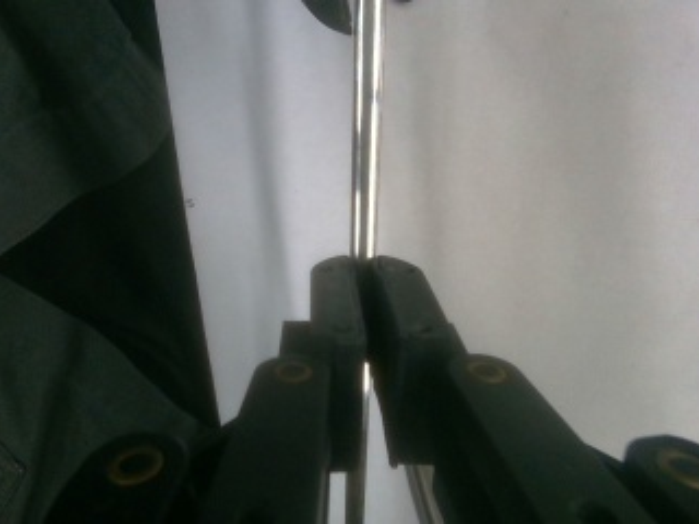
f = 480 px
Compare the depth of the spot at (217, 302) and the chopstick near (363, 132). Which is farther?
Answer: the spot at (217, 302)
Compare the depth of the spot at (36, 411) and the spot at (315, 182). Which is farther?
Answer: the spot at (36, 411)
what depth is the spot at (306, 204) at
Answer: 16.3 cm
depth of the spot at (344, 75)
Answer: 16.3 cm
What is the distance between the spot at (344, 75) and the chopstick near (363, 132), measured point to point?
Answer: 8.6 cm
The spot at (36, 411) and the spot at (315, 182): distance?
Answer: 15.0 cm
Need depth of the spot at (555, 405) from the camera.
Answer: 18.0 cm
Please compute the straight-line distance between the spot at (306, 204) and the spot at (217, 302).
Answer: 4.5 cm
